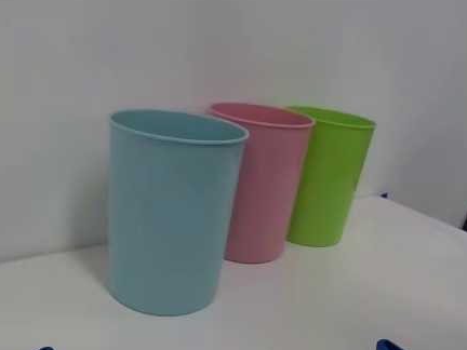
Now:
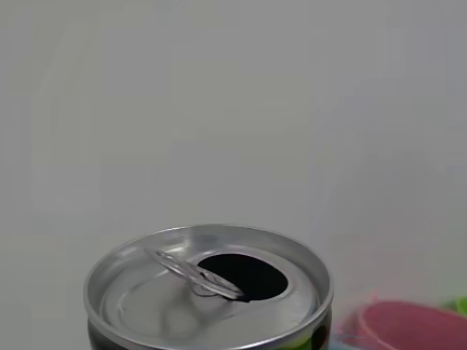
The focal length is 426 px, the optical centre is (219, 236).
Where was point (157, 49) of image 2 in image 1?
out of view
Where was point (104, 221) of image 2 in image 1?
[5, 10]
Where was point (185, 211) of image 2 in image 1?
[69, 7]
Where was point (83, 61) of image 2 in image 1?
out of view
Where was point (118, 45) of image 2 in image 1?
out of view
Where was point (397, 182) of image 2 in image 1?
[236, 0]
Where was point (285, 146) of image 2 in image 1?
out of view
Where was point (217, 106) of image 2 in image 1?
out of view
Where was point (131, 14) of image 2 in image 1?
out of view
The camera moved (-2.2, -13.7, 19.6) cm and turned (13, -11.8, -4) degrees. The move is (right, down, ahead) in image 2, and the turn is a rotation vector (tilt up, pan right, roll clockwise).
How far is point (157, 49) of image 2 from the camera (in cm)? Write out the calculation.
Match in image 1: out of view, so can't triangulate
Estimated depth ≈ 34.4 cm
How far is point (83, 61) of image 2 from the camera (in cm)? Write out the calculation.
Match in image 1: out of view, so can't triangulate
Estimated depth ≈ 32.4 cm
